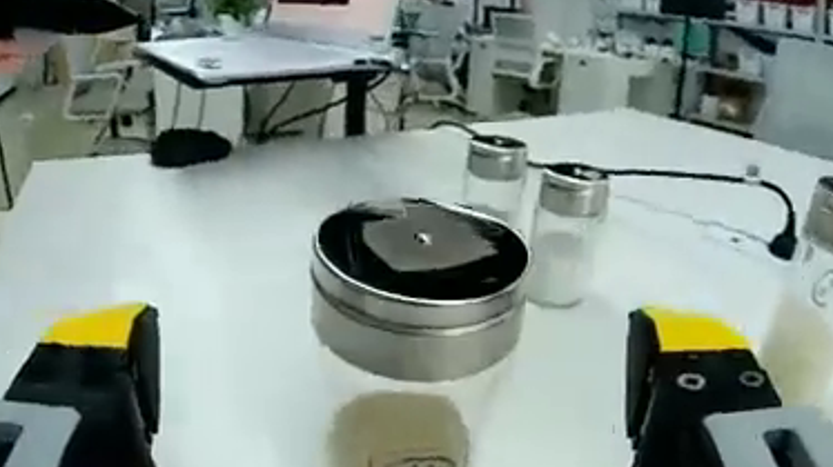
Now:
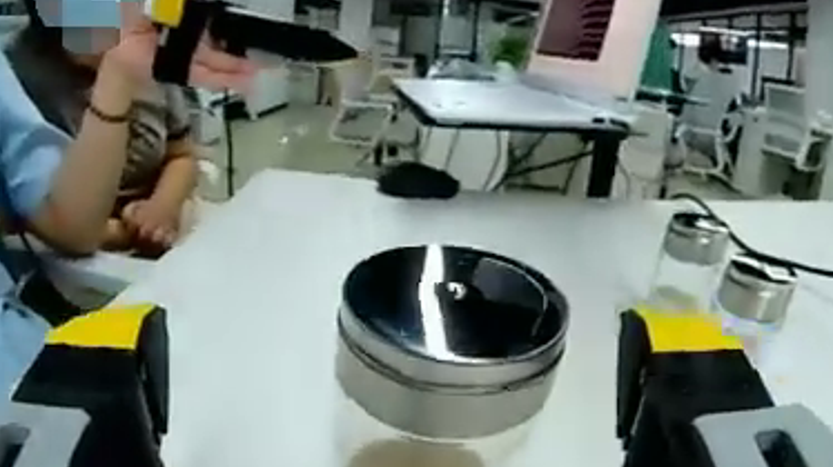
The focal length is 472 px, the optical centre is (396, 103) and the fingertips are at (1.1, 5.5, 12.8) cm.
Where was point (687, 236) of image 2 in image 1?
[489, 157]
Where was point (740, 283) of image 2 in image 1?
[560, 187]
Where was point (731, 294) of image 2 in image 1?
[552, 198]
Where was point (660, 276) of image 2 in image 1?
[469, 194]
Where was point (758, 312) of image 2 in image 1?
[583, 209]
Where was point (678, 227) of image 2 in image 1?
[479, 150]
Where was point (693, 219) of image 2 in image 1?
[490, 141]
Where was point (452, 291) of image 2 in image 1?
[420, 239]
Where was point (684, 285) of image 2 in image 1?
[495, 200]
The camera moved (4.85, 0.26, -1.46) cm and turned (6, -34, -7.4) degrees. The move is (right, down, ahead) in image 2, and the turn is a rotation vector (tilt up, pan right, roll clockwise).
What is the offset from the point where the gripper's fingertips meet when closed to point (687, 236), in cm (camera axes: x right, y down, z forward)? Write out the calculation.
Same point in image 1: (489, 157)
Lens distortion: too large to triangulate
Estimated depth ≈ 24.5 cm
Right of the camera ≈ 18.1 cm
Down from the camera ≈ 8.3 cm
From the fingertips = (right, down, depth) − fingertips = (18.1, 8.3, 24.5) − (1.1, 5.5, 12.8) = (17.0, 2.8, 11.7) cm
Would the fingertips close on that exact spot? no
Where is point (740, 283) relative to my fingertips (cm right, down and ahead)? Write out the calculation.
Same point in image 1: (560, 187)
Lens distortion: too large to triangulate
Estimated depth ≈ 17.9 cm
Right of the camera ≈ 17.5 cm
Down from the camera ≈ 9.2 cm
From the fingertips = (right, down, depth) − fingertips = (17.5, 9.2, 17.9) − (1.1, 5.5, 12.8) = (16.4, 3.7, 5.1) cm
Would the fingertips close on that exact spot? no
